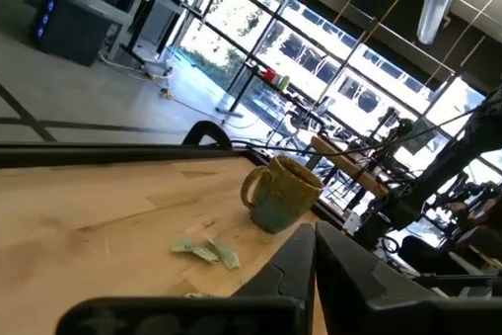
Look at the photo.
- required lateral move for the cup: Left.
- the cup along-axis offset from the jaw tips: 37.1 cm.
